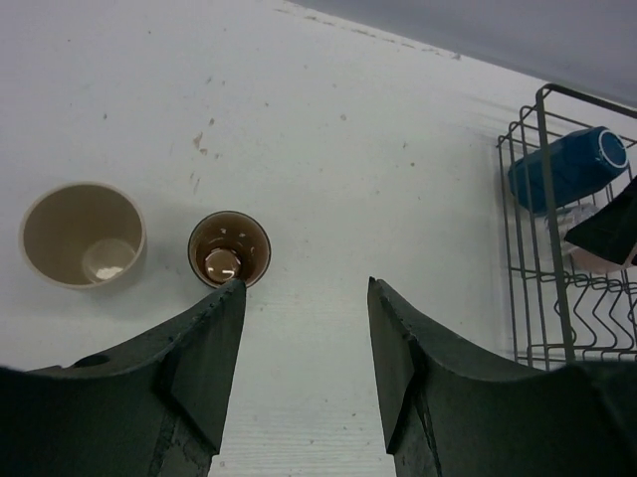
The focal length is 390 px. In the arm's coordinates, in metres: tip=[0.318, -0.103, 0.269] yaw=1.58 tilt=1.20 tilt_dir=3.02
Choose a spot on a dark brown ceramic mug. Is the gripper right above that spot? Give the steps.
Dark brown ceramic mug: pixel (229, 243)
Going straight down, the gripper lands at: (231, 349)
Gap right in the image ≈ -0.012 m
Gap up in the image ≈ 0.099 m
Image right, in the arm's axes = (cos(yaw), sin(yaw)) = (cos(1.58), sin(1.58)) = (-0.009, 1.000)
Image up, in the arm's axes = (-sin(yaw), cos(yaw)) = (-1.000, -0.009)
Move = gap right · image right + gap up · image up = -0.012 · (-0.009, 1.000) + 0.099 · (-1.000, -0.009) = (-0.099, -0.013) m
New position = tip + move = (0.318, -0.103) + (-0.099, -0.013) = (0.219, -0.116) m
Distance to move = √((-0.099)² + (-0.013)²) = 0.100 m
Lined up (within 0.02 m)? 0.100 ≥ 0.02, so no
